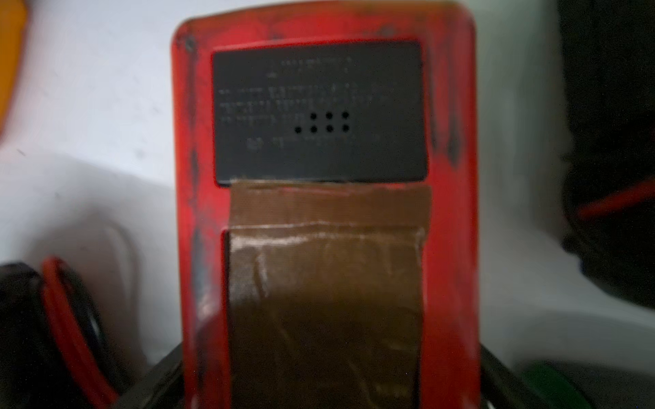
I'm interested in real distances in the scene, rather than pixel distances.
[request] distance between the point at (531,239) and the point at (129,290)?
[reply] Somewhere around 174 mm.
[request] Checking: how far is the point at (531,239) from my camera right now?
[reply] I'd say 97 mm.
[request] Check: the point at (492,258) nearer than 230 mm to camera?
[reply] yes
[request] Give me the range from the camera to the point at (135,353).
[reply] 103 mm or so.
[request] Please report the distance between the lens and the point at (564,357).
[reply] Around 101 mm.
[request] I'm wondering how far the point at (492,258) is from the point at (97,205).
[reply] 167 mm or so.
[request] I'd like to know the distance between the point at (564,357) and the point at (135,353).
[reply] Looks like 191 mm.
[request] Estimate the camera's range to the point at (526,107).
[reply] Around 91 mm.
